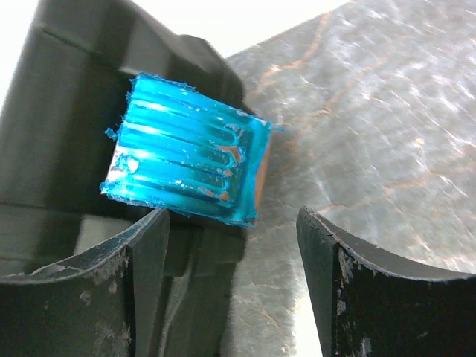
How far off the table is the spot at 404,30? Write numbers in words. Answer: Zero inches
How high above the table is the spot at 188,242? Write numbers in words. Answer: Four inches
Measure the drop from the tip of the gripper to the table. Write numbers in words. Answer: Five inches
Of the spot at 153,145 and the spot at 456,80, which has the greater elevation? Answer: The spot at 153,145
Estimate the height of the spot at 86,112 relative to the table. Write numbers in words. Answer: Seven inches
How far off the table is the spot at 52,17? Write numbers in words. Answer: Eight inches
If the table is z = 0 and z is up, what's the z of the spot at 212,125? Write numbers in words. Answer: Five inches
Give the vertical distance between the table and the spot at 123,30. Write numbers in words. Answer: Seven inches
